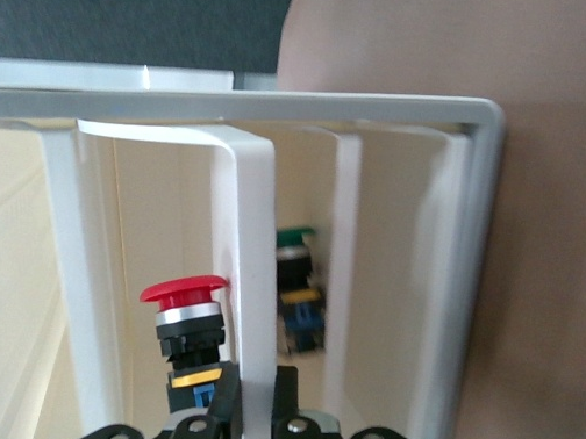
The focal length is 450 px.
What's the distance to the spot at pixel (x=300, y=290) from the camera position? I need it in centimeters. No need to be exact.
27
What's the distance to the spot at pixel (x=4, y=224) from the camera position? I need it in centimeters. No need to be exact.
31
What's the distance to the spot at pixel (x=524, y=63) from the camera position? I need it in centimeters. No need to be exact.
24
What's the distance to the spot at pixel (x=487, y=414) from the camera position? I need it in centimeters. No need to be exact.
26
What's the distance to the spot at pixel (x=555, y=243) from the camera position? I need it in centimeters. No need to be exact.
22
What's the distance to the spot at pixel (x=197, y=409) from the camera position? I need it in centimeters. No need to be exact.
16
